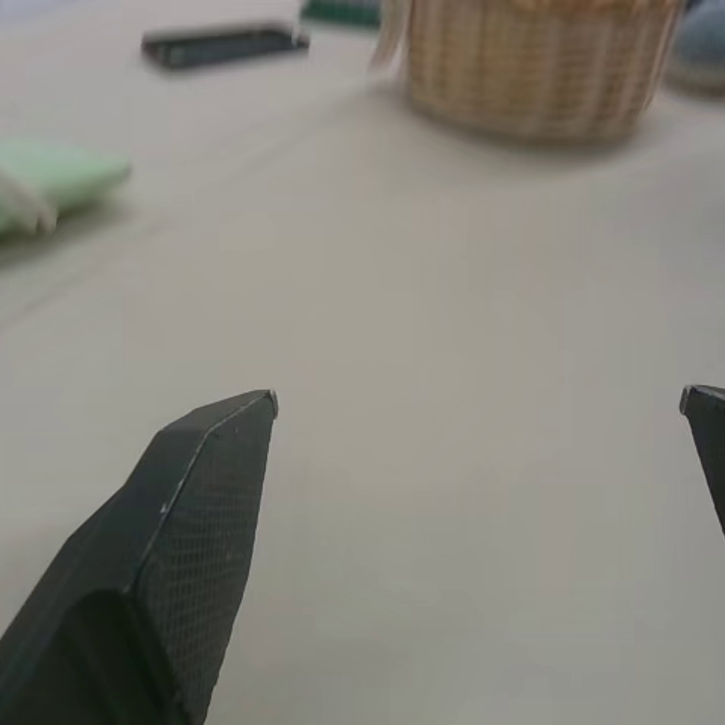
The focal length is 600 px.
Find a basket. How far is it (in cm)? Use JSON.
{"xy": [541, 68], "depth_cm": 39.7}
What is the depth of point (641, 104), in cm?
43.0
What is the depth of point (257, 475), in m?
0.09
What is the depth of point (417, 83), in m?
0.45
